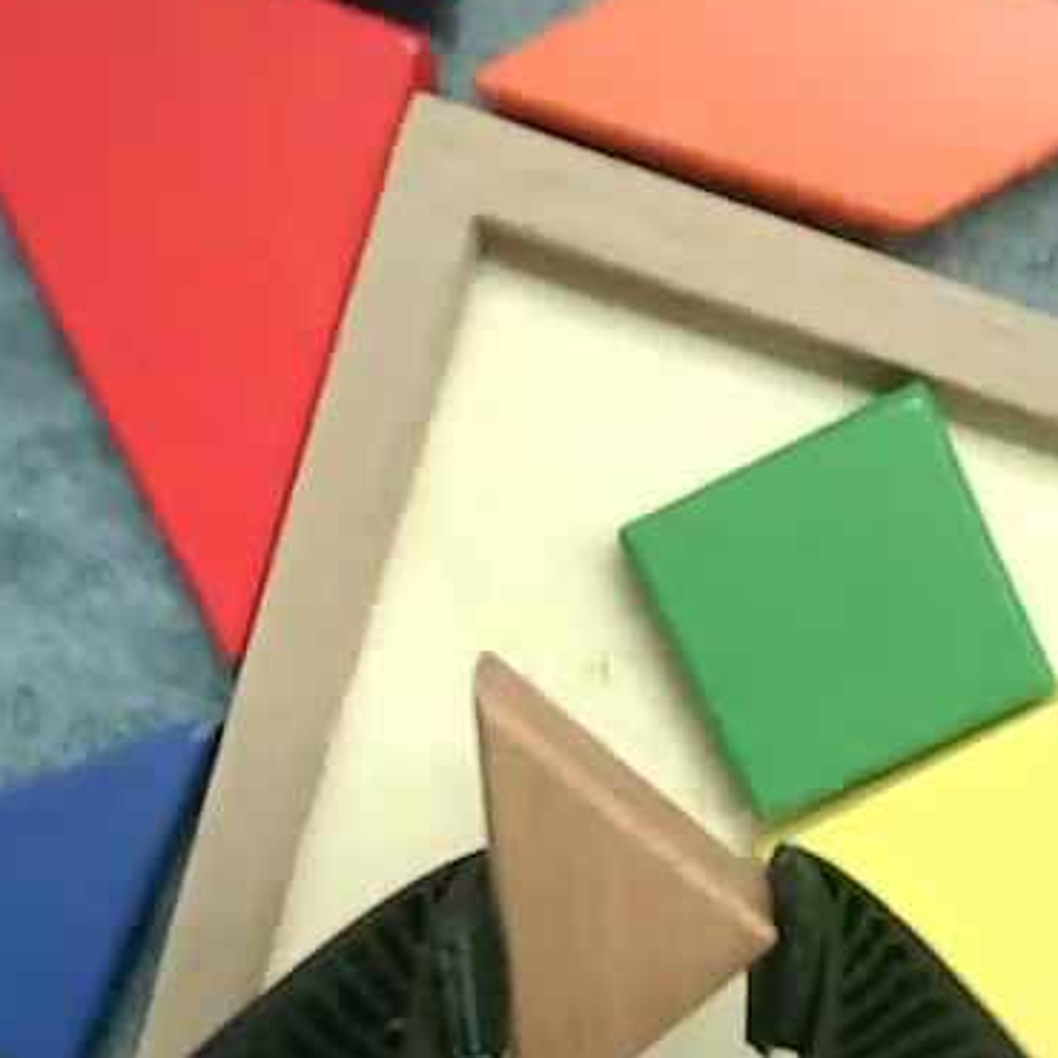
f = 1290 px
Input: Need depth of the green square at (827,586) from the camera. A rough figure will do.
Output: 0.14 m.
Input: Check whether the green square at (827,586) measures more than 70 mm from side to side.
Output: No.
